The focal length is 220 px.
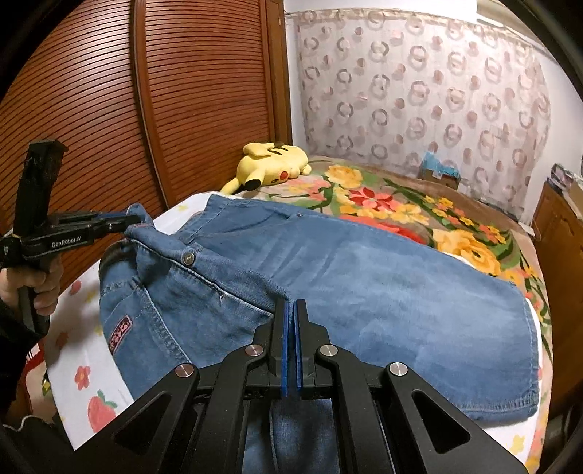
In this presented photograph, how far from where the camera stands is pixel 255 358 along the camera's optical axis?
78 mm

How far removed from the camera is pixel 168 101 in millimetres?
636

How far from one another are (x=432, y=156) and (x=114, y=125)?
197.5 centimetres

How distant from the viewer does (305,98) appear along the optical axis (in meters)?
1.745

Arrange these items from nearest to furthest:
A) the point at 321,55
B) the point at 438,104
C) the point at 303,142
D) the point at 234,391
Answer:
the point at 234,391, the point at 438,104, the point at 321,55, the point at 303,142

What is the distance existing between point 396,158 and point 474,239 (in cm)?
117.2

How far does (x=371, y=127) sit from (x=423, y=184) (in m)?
0.849

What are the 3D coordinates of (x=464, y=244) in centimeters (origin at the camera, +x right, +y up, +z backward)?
(67.5, 2.5, -70.2)

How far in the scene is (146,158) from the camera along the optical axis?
68.3cm

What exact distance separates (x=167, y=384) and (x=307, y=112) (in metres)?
2.199

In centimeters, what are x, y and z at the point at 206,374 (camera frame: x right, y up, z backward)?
(-2.9, -4.4, -7.1)

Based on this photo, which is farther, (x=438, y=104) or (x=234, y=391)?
(x=438, y=104)

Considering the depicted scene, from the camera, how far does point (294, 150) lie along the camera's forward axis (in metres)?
1.105

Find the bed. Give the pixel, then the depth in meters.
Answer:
(419, 204), 0.922 meters

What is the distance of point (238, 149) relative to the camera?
103.0 centimetres

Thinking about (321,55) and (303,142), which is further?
(303,142)

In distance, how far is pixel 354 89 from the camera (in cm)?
148.5

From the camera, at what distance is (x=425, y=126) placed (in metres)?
1.362

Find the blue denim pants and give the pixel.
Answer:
[364,277]
